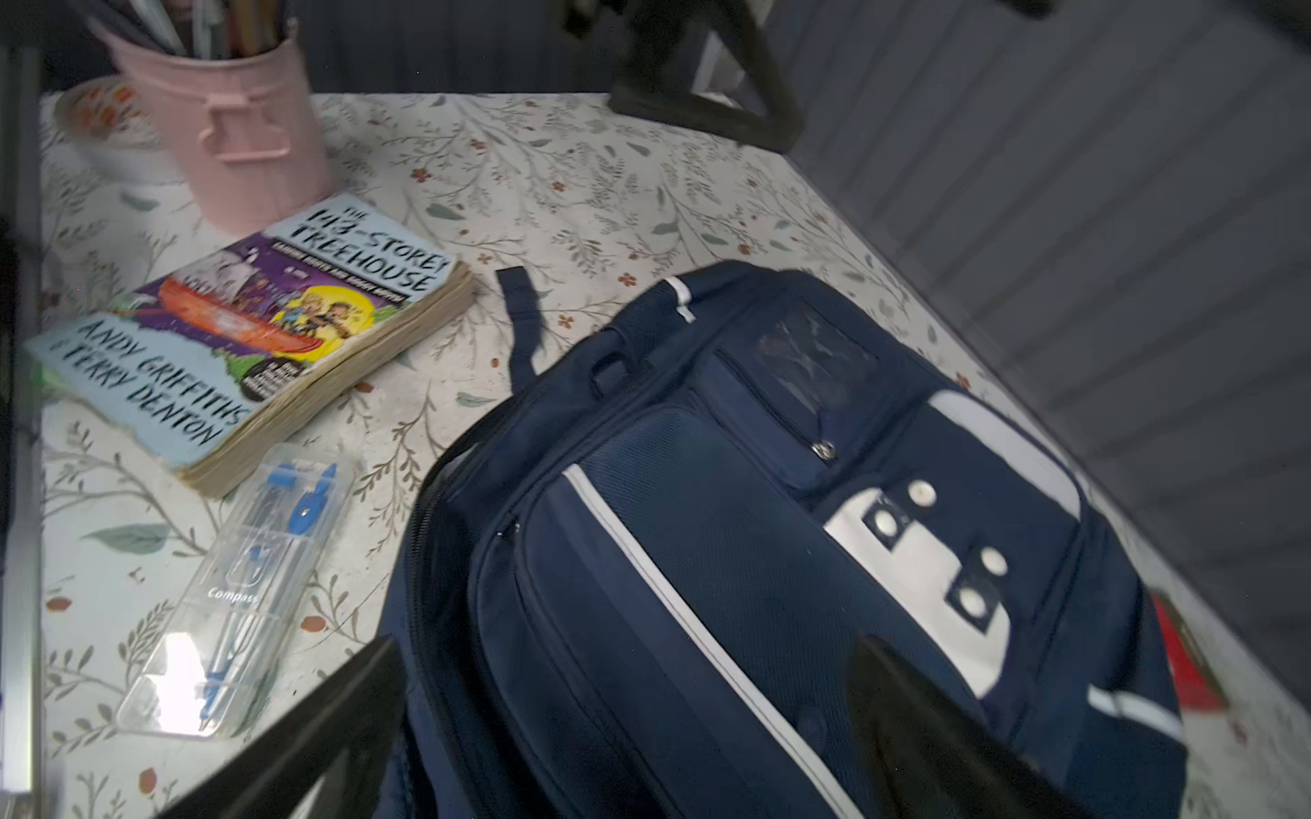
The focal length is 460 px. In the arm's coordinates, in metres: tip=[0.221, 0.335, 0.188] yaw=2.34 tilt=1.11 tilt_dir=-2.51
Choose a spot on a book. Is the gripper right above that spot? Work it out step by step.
Book: pixel (212, 360)
Where the gripper would land: (546, 709)
Offset right in the image: about -0.198 m
Offset up in the image: about 0.155 m
Image right, in the arm's axes = (cos(yaw), sin(yaw)) = (cos(2.34), sin(2.34)) = (-0.696, 0.718)
Image up, in the arm's axes = (-sin(yaw), cos(yaw)) = (-0.718, -0.696)
Move = offset right * image right + offset up * image up = -0.198 * (-0.696, 0.718) + 0.155 * (-0.718, -0.696) = (0.027, -0.250) m
Goal = tip + move = (0.221, 0.335) + (0.027, -0.250) = (0.248, 0.085) m
Length of the move = sqrt(0.027^2 + (-0.250)^2) = 0.251 m
Lined up (within 0.02 m)? 0.251 >= 0.02, so no
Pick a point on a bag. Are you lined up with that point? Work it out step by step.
Bag: pixel (739, 496)
Where the gripper would land: (546, 709)
Offset right in the image: about 0.103 m
Offset up in the image: about 0.099 m
Image right, in the arm's axes = (cos(yaw), sin(yaw)) = (cos(2.34), sin(2.34)) = (-0.696, 0.718)
Image up, in the arm's axes = (-sin(yaw), cos(yaw)) = (-0.718, -0.696)
Move = offset right * image right + offset up * image up = 0.103 * (-0.696, 0.718) + 0.099 * (-0.718, -0.696) = (-0.143, 0.005) m
Goal = tip + move = (0.221, 0.335) + (-0.143, 0.005) = (0.078, 0.340) m
Length of the move = sqrt((-0.143)^2 + 0.005^2) = 0.143 m
Lined up (within 0.02 m)? 0.143 >= 0.02, so no
